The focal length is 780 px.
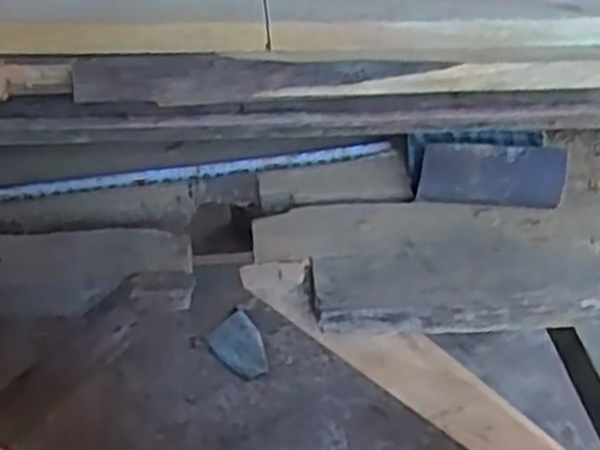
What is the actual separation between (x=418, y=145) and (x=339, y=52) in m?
0.113

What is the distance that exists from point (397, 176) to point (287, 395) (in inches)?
28.40

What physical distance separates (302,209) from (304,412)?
27.76 inches

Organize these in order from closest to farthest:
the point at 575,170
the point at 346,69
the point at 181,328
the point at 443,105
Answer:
the point at 346,69 < the point at 443,105 < the point at 575,170 < the point at 181,328

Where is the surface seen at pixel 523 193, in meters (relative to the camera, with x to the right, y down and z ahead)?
(0.158, -0.022, 0.558)

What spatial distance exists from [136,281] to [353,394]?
799 millimetres

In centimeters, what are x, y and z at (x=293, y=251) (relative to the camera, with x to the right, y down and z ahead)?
(-0.4, 1.7, 52.8)

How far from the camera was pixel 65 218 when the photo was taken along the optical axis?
568 mm

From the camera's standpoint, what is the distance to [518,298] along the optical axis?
19.76 inches

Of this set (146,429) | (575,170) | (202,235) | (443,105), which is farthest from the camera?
(202,235)

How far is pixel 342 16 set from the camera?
509 millimetres

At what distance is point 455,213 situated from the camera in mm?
561

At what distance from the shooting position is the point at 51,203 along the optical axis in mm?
568

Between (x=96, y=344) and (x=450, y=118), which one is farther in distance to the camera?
(x=450, y=118)

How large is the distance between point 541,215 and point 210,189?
0.805 ft

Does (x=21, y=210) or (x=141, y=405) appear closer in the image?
(x=21, y=210)

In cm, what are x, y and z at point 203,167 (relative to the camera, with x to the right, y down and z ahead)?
(-7.4, -4.4, 59.7)

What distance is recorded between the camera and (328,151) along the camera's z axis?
61.8 centimetres

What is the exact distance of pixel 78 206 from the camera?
1.862ft

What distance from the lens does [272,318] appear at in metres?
1.353

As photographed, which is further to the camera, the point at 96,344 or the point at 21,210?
the point at 21,210

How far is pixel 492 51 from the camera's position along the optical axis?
524mm

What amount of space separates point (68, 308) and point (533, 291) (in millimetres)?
303
